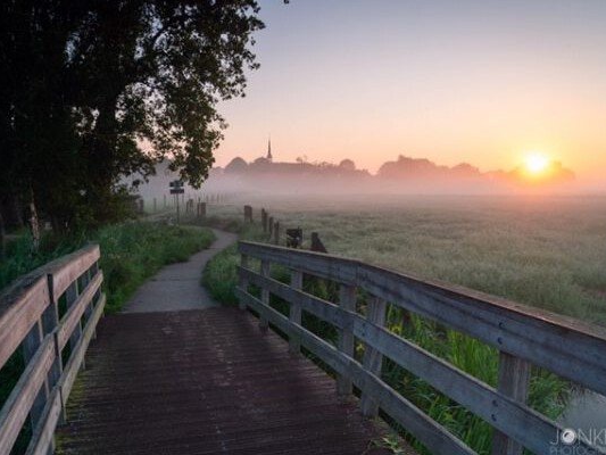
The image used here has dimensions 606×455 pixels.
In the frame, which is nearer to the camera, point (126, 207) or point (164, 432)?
point (164, 432)

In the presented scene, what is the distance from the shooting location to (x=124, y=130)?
1495 centimetres

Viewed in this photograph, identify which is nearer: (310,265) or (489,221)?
(310,265)

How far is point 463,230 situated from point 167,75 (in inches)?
793

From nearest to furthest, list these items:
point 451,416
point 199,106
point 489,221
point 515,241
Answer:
1. point 451,416
2. point 199,106
3. point 515,241
4. point 489,221

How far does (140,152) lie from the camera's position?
1615cm

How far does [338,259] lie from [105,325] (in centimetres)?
487

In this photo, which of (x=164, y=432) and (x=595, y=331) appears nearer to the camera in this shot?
(x=595, y=331)

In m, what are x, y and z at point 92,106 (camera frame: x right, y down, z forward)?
(-6.05, -3.48, 13.95)

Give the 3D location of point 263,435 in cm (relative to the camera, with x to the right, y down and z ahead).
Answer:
(-33, 172, 403)

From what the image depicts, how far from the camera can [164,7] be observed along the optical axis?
14.2 meters

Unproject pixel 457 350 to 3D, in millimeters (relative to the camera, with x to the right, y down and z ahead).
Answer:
(2215, 1768, 6952)

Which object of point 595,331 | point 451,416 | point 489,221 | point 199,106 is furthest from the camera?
point 489,221

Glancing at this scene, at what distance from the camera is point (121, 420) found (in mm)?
4338

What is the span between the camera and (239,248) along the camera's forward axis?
28.2 feet

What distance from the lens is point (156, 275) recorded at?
13.1 m

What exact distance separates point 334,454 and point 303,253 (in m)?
2.50

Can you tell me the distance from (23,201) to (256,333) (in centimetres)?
1065

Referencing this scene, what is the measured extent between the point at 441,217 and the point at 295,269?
37.1 m

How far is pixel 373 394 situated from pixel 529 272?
40.0ft

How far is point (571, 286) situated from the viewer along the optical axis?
13.2 metres

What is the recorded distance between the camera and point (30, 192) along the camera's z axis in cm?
1366

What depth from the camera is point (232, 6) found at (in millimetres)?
14569
